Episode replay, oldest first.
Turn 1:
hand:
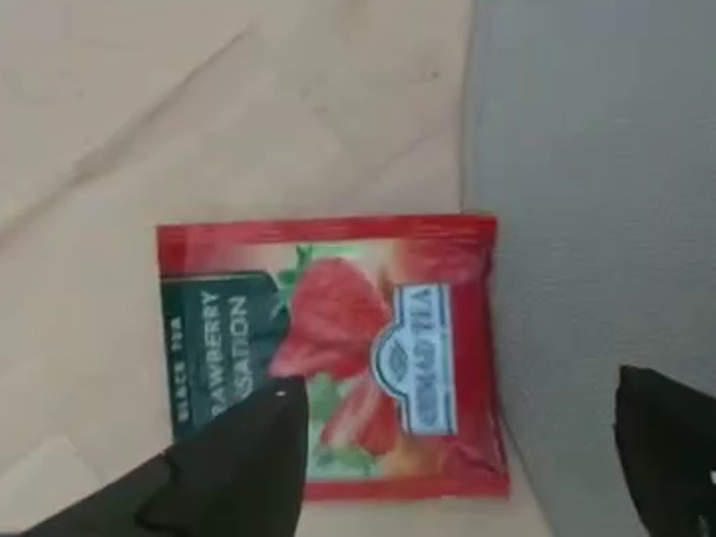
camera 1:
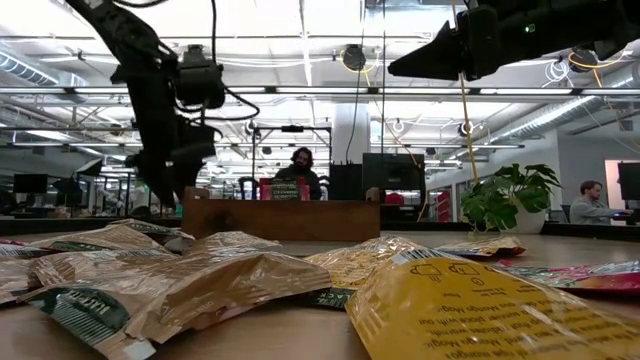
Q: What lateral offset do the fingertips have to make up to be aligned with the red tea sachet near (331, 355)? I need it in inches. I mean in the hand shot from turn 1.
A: 1.0 in left.
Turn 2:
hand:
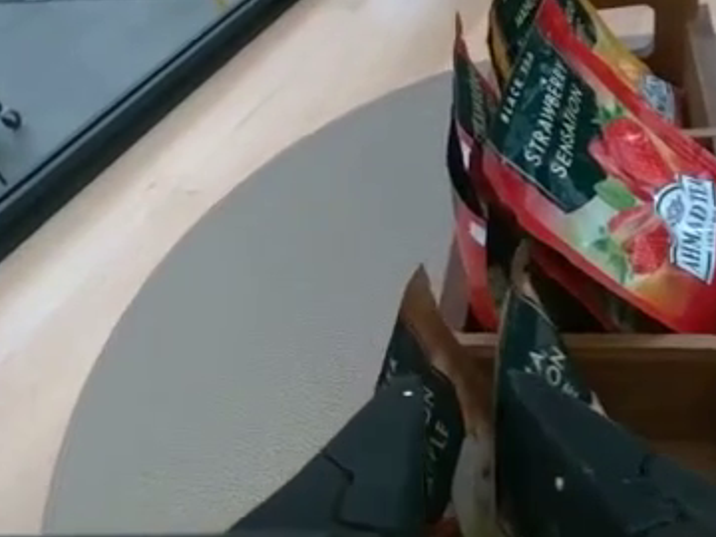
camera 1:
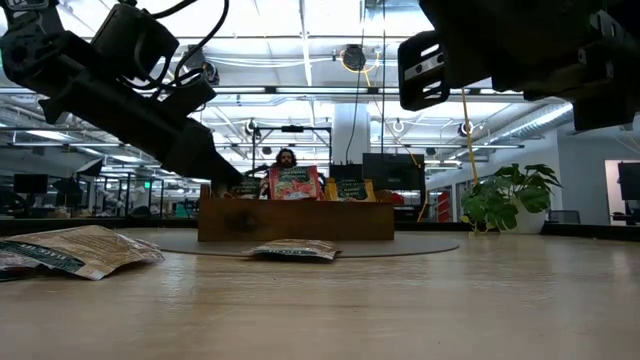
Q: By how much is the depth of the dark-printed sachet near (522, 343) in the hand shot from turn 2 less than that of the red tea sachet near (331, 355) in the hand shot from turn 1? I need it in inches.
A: 1.2 in.
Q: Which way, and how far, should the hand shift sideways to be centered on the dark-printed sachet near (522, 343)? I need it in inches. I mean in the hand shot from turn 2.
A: 0.4 in right.
